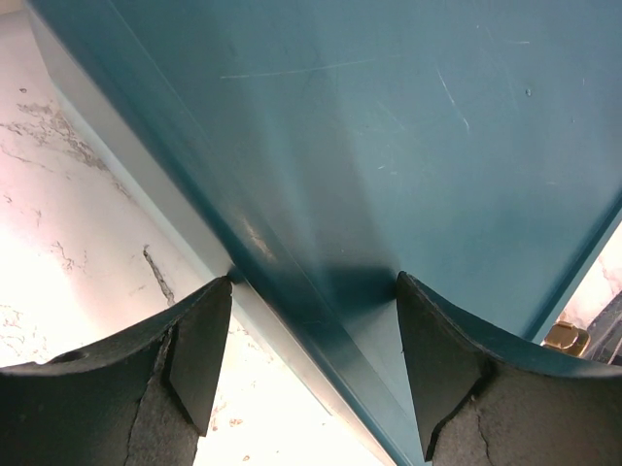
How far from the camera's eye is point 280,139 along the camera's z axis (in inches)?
4.80

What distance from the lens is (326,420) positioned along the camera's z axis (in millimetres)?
335

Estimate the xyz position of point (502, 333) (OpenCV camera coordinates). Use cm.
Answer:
(4.4, 2.3, 8.9)

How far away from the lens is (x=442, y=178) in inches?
6.33

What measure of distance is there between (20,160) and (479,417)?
25.5 centimetres

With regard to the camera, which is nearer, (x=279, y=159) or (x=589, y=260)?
(x=279, y=159)

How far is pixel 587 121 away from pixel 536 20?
70 millimetres

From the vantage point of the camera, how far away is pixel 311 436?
32.8 cm

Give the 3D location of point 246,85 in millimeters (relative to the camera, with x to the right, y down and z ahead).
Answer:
(-21, -45, 115)

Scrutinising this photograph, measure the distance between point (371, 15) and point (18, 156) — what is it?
20.6 cm

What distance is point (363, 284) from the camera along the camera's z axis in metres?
0.143

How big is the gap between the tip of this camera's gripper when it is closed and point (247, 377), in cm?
17.8

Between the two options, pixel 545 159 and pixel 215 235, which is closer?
pixel 215 235

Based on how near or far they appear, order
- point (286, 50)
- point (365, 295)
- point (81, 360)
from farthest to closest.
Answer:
point (365, 295) > point (286, 50) > point (81, 360)

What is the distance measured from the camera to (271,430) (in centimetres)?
30.8

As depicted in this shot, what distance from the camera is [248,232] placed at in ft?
0.382

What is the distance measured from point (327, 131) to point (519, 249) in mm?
124

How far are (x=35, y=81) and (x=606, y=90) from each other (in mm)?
335

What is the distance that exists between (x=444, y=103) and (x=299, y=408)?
26.7 centimetres

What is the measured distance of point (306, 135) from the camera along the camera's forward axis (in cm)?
12.7

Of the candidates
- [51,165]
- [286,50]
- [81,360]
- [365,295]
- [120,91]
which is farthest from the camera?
[51,165]

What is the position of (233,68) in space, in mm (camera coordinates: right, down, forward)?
(-25, -50, 113)

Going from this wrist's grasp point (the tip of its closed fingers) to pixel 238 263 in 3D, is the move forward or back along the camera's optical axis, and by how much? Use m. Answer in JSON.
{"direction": "back", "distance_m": 0.030}

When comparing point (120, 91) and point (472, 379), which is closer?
point (472, 379)

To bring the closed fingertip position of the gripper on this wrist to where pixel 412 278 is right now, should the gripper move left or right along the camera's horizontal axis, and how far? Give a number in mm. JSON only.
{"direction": "right", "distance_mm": 36}

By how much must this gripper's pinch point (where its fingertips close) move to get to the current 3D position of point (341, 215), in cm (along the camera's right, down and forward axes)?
(1.1, -2.6, -1.3)

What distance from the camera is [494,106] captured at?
17.4cm
